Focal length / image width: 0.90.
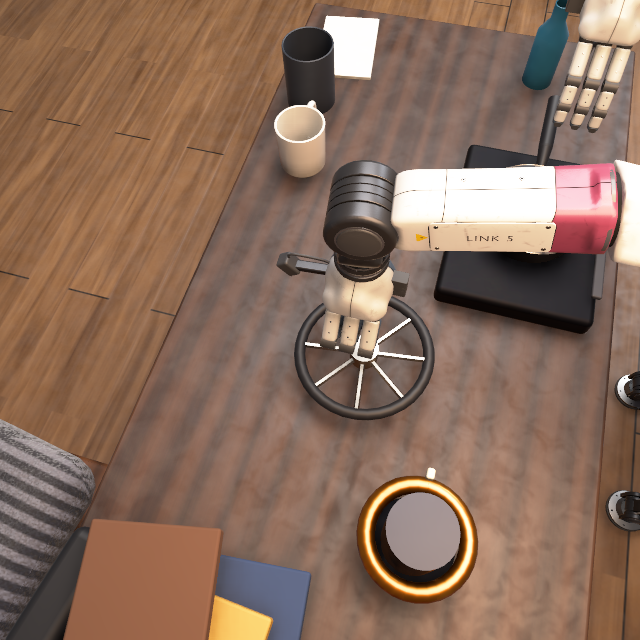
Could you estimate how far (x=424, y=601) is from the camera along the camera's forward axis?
64.5cm

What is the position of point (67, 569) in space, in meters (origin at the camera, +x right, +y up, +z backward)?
(-0.310, -0.307, -0.714)

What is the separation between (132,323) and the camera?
5.709ft

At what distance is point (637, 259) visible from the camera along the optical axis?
48.4 cm

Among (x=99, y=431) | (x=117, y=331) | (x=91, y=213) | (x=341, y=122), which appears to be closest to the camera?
(x=341, y=122)

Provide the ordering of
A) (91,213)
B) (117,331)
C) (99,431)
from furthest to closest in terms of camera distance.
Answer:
(91,213)
(117,331)
(99,431)

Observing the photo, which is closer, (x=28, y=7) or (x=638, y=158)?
(x=638, y=158)

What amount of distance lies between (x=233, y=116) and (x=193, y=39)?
1.507 feet

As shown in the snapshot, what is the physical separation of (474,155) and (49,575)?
2.865ft

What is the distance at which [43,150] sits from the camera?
206.5 cm

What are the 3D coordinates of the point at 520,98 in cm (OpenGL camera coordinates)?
(37.3, 41.2, -108.0)

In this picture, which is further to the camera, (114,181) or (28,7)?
(28,7)

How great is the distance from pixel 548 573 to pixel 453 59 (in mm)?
920

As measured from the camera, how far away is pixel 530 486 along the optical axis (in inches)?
30.28

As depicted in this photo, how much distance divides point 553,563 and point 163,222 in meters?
1.555

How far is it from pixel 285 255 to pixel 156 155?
1557 millimetres

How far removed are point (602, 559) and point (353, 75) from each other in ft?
4.092

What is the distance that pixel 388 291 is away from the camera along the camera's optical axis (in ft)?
2.097

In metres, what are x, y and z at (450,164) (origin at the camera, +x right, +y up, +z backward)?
(0.228, 0.272, -1.017)

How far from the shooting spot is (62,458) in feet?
3.069

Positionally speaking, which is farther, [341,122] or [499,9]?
[499,9]

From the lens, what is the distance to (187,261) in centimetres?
183.1

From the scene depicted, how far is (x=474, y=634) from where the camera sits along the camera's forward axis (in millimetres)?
696
